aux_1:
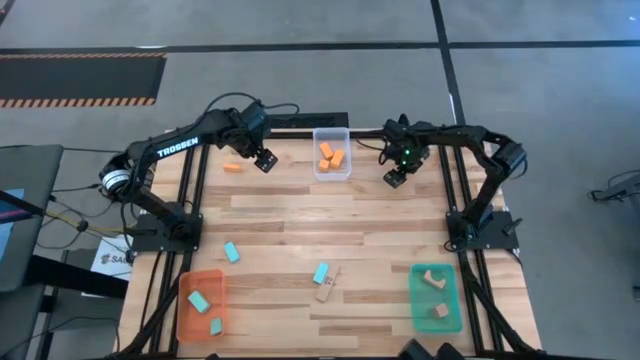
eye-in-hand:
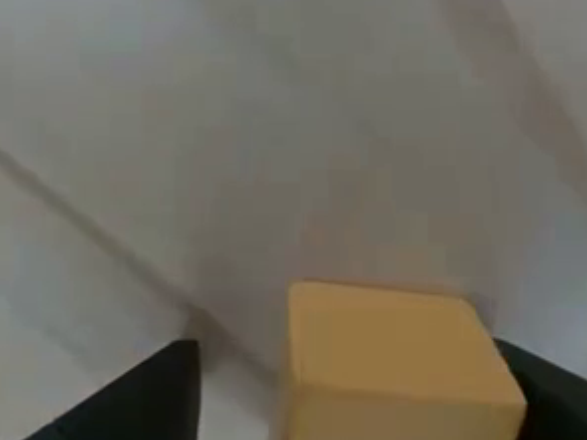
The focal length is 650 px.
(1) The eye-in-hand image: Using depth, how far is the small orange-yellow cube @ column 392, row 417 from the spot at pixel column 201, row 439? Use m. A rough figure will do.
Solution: 0.05 m
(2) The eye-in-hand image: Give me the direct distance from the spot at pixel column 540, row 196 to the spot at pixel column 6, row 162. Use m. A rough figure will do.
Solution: 0.08 m
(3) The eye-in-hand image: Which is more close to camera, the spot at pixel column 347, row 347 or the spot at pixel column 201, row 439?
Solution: the spot at pixel column 347, row 347
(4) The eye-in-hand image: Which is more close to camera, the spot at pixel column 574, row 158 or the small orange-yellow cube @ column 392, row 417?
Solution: the small orange-yellow cube @ column 392, row 417
